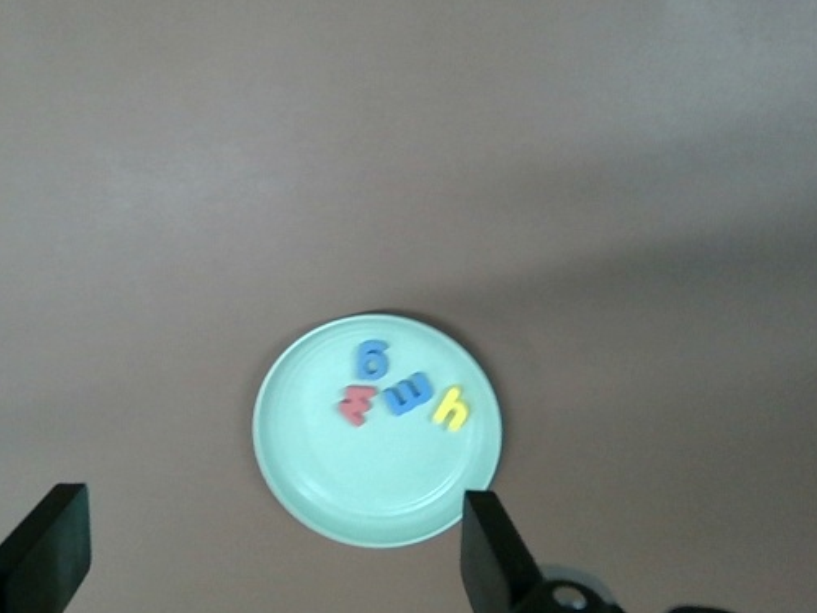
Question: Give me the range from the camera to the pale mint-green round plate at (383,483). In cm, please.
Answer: 54.4cm

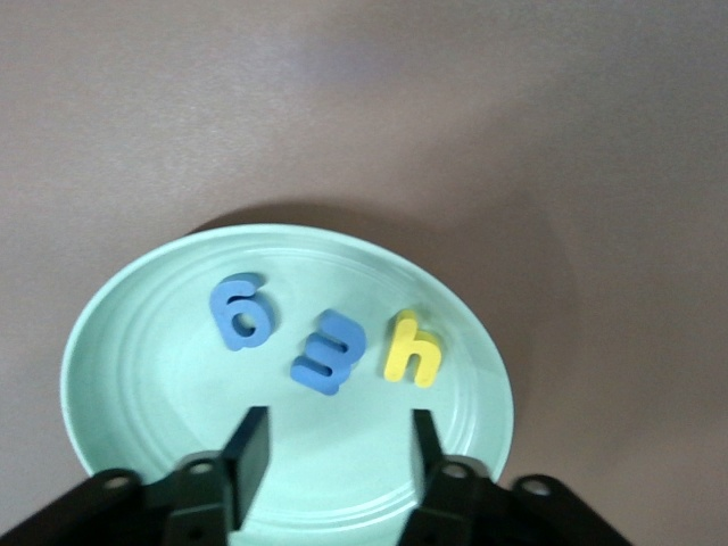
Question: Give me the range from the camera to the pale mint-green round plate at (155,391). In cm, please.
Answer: 21.6cm

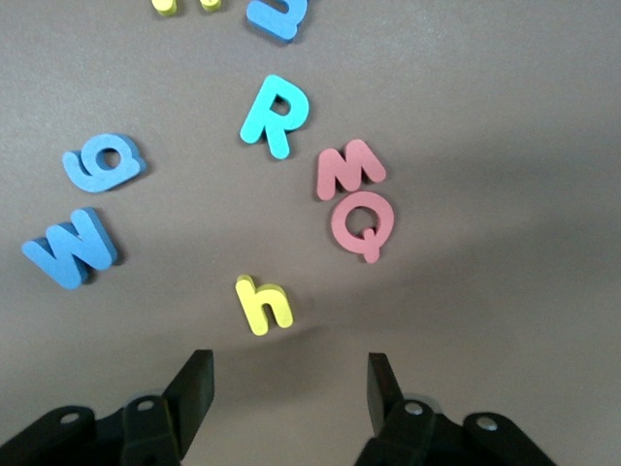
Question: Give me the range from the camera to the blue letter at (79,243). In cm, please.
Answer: 18.5cm

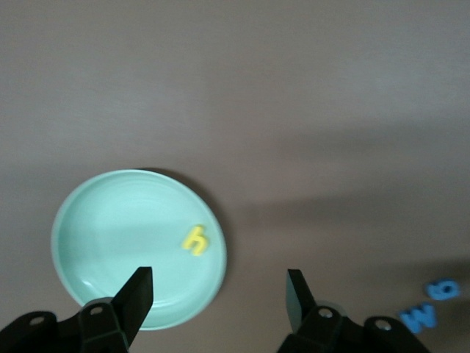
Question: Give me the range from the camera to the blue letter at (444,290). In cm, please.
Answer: 35.5cm

